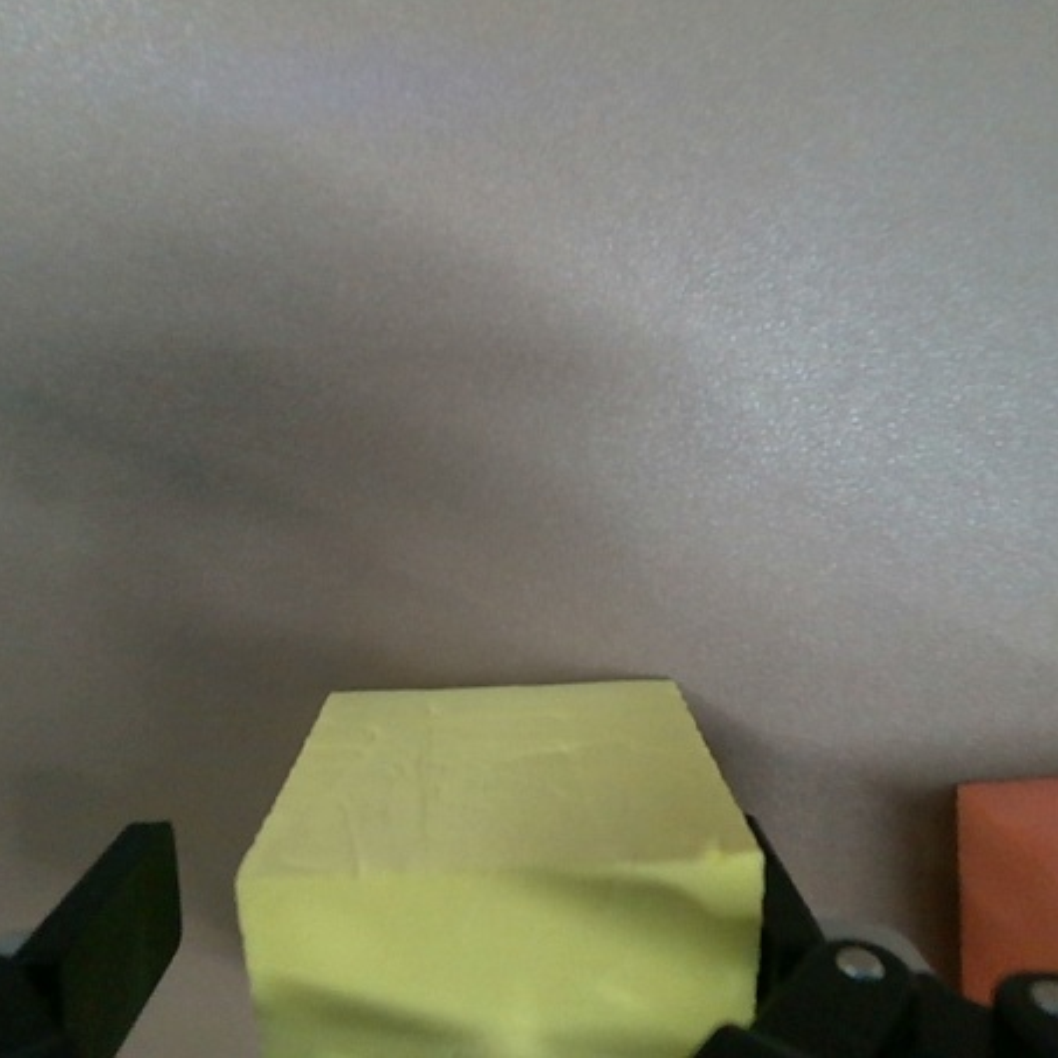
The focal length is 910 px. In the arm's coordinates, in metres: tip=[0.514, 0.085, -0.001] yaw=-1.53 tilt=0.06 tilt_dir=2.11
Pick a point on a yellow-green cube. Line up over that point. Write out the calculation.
Yellow-green cube: pixel (489, 804)
Spot straight below the gripper: (445, 830)
Offset right in the picture ≈ 0.010 m
Offset up in the picture ≈ 0.025 m
Picture right, in the arm's axes = (cos(yaw), sin(yaw)) = (cos(-1.53), sin(-1.53)) = (0.041, -0.999)
Picture up, in the arm's axes = (-sin(yaw), cos(yaw)) = (0.999, 0.041)
Move = offset right × picture right + offset up × picture up = 0.010 × (0.041, -0.999) + 0.025 × (0.999, 0.041) = (0.025, -0.009) m
Goal = tip + move = (0.514, 0.085) + (0.025, -0.009) = (0.539, 0.076) m
Length of the move = √(0.025² + (-0.009)²) = 0.027 m
Lined up before moving (within 0.02 m)? 0.027 ≥ 0.02, so no
